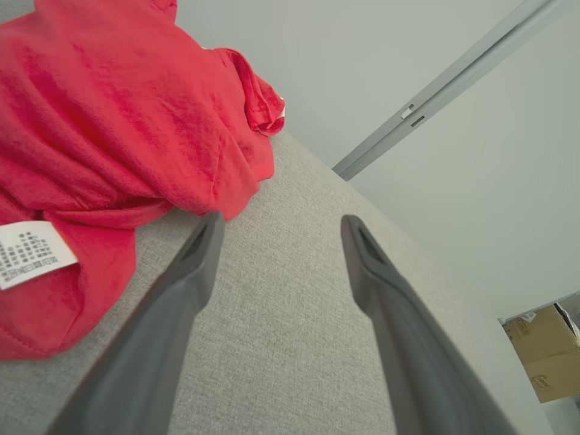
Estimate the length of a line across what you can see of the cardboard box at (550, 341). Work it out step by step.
Physical size ≈ 34.8 cm
Edge pixels: (535, 311), (577, 395)
Apparent size = sqrt((577 - 535)^2 + (395 - 311)^2) = 94 px
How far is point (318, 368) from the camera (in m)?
0.21
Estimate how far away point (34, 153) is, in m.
0.12
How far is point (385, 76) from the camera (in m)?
0.64
